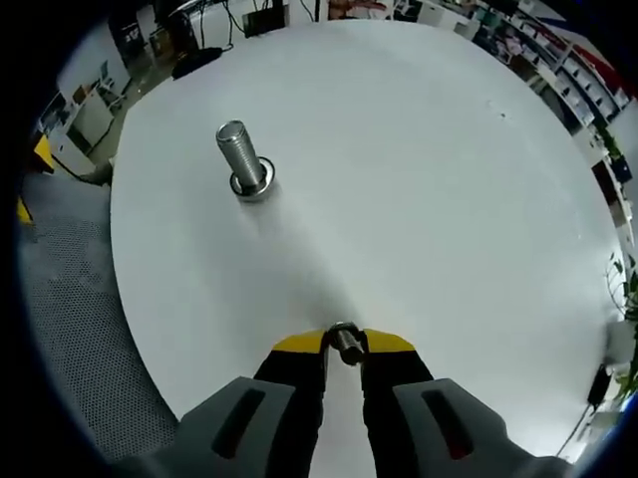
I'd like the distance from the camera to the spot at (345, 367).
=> ~13.0 centimeters
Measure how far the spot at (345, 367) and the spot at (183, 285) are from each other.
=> ~14.3 centimeters
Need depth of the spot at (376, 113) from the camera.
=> ~20.4 centimeters
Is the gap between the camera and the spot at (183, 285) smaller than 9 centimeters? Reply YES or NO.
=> NO
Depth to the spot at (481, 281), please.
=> ~15.3 centimeters
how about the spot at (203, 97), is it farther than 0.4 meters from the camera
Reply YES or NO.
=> NO
